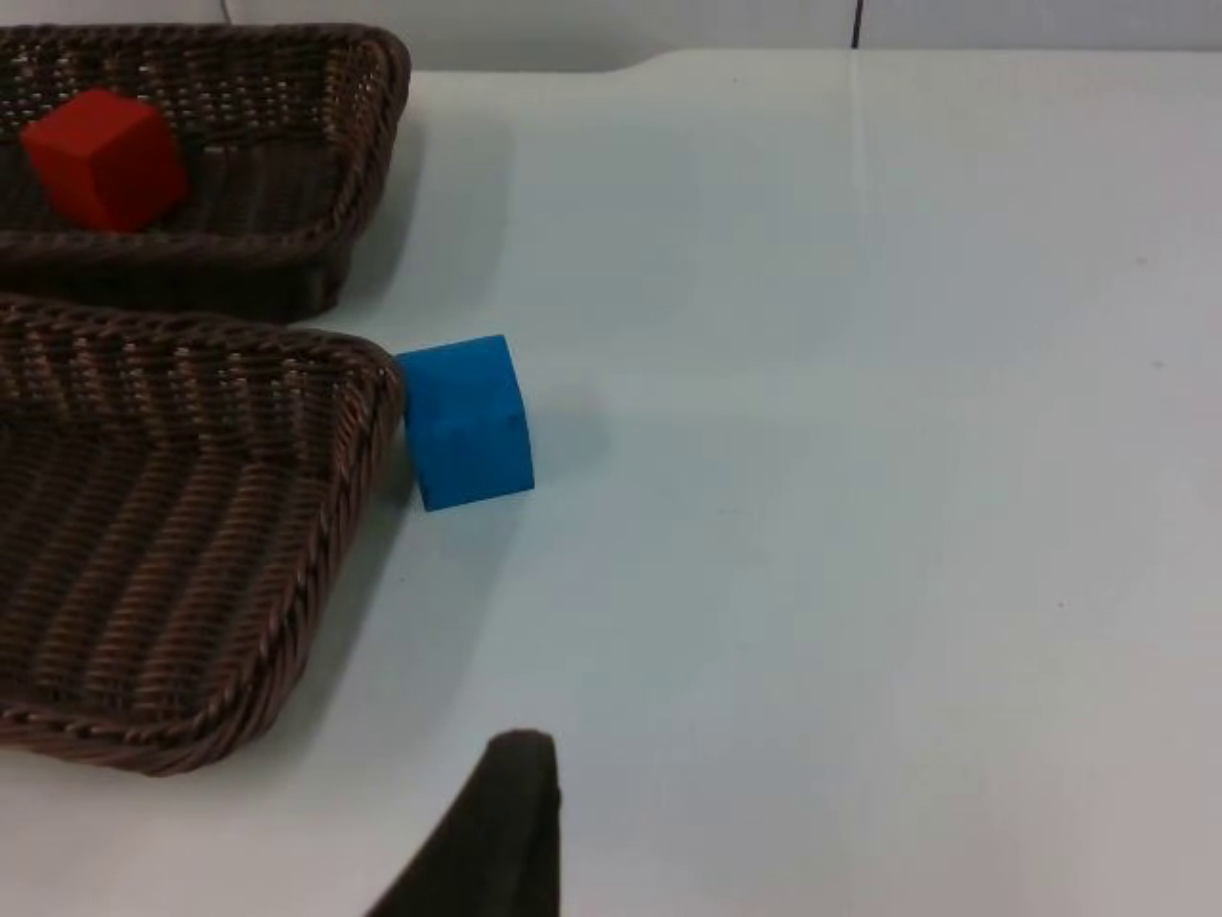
[request] closer one? the blue cube seen at x=468, y=438 / the red cube seen at x=104, y=153
Answer in a sentence.
[reply] The blue cube is closest.
[request] Jaw opening for the blue cube seen at x=468, y=438? Tell me briefly.
[reply] The blue cube seen at x=468, y=438: about 4.7 cm.
[request] Give me a length estimate for the blue cube seen at x=468, y=438. Answer in a sentence.
[reply] It comes to about 6.7 cm.
